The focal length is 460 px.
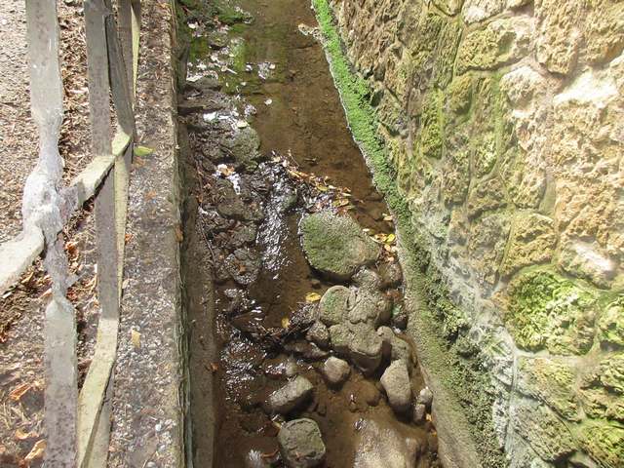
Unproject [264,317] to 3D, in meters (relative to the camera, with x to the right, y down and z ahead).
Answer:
(-0.28, 0.50, 2.77)

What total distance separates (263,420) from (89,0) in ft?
6.74

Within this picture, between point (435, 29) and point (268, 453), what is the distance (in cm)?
254

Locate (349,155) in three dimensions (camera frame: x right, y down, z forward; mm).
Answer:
(305, -637, 3771)

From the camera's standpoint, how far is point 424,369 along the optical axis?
108 inches

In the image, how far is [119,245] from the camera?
6.66 ft

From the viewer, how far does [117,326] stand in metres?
1.78

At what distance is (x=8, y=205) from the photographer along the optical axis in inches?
73.8

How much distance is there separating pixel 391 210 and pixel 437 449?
5.37 feet

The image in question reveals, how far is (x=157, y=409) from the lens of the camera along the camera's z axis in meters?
1.67

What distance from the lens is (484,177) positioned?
224cm

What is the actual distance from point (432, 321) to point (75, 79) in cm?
244

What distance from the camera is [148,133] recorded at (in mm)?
2664

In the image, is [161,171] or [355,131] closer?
[161,171]

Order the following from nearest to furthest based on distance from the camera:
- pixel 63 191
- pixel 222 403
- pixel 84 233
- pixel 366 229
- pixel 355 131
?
pixel 63 191
pixel 84 233
pixel 222 403
pixel 366 229
pixel 355 131

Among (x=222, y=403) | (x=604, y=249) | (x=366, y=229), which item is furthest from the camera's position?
(x=366, y=229)

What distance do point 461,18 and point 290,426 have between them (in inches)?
89.5

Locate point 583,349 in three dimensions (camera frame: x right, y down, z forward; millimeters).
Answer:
(967, 412, 1655)

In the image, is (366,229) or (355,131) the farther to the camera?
(355,131)

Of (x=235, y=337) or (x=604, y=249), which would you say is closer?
(x=604, y=249)

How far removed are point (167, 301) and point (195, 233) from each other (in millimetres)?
1032

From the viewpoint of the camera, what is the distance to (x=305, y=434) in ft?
7.48

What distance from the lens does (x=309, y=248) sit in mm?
3068
